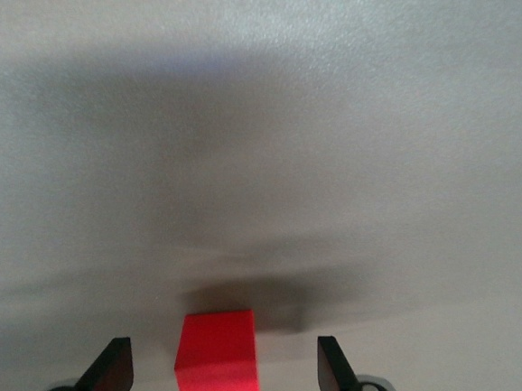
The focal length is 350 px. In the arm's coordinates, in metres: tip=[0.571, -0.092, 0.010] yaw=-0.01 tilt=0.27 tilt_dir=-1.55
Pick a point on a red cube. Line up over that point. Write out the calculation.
Red cube: at (219, 377)
Going straight down, the gripper lands at: (224, 345)
Offset right in the picture ≈ -0.003 m
Offset up in the picture ≈ -0.005 m
Picture right, in the arm's axes = (cos(yaw), sin(yaw)) = (cos(-0.01), sin(-0.01)) = (1.000, -0.010)
Picture up, in the arm's axes = (-sin(yaw), cos(yaw)) = (0.010, 1.000)
Move = offset right × picture right + offset up × picture up = -0.003 × (1.000, -0.010) + (-0.005) × (0.010, 1.000) = (-0.003, -0.005) m
Goal = tip + move = (0.571, -0.092) + (-0.003, -0.005) = (0.568, -0.097) m
Length of the move = √((-0.003)² + (-0.005)²) = 0.006 m
Lined up before the move (within 0.02 m)? 0.006 < 0.02, so yes
